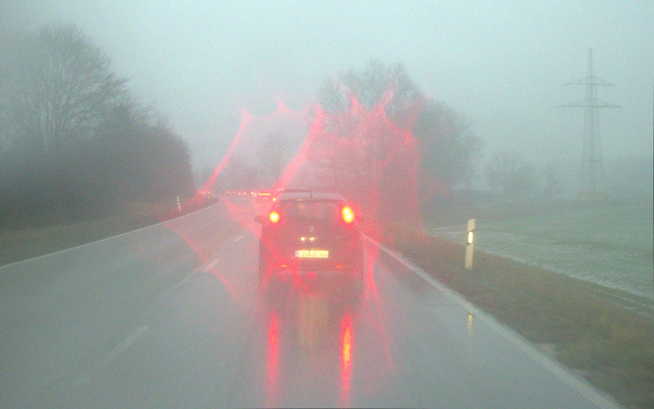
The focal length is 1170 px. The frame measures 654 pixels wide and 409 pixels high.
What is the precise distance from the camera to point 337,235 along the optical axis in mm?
17514

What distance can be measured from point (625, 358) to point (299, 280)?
25.7 ft

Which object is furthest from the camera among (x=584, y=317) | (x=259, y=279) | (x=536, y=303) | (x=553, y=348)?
(x=259, y=279)

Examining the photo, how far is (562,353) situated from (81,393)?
4.72 meters

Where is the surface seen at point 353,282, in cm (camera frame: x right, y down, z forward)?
(42, 122, 1755)

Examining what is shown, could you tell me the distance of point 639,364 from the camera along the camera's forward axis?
987cm

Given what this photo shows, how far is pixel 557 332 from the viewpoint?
41.0 ft

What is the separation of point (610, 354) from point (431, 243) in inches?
419

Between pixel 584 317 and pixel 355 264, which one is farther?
pixel 355 264

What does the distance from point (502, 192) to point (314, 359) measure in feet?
17.3

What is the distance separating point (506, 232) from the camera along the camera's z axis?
2081 cm

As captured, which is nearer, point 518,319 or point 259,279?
point 518,319

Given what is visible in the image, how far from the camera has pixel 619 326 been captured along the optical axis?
1256cm

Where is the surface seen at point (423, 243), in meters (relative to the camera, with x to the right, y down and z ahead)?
(1.76, 0.76, 20.92)

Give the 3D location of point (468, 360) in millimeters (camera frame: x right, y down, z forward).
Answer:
(2555, 2831, 20730)

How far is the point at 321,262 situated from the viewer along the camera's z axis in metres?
17.5

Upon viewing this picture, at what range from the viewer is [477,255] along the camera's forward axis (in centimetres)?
2080

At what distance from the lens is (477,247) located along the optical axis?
20.8 metres

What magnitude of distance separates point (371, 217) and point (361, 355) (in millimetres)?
2051

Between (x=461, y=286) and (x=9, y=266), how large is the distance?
27.2 ft

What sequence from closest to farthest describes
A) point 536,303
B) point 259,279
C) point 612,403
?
point 612,403
point 536,303
point 259,279

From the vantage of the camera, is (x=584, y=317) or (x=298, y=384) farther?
(x=298, y=384)

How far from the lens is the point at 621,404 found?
27.7 feet
